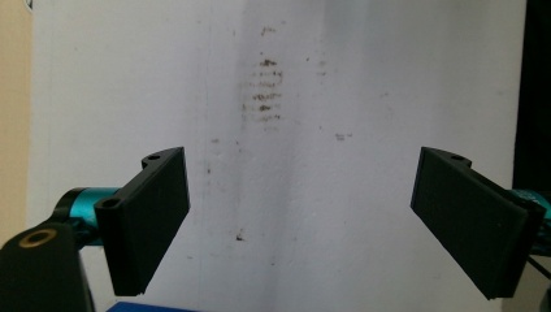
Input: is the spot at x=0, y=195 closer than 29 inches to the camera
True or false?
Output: True
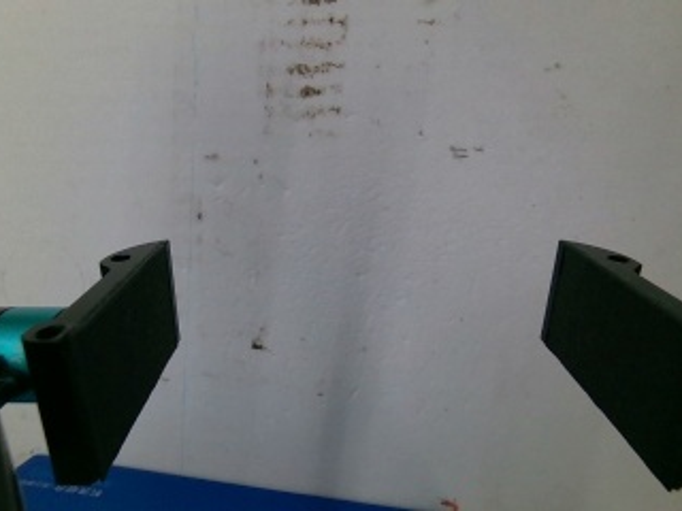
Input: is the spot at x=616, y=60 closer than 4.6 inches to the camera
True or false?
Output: False
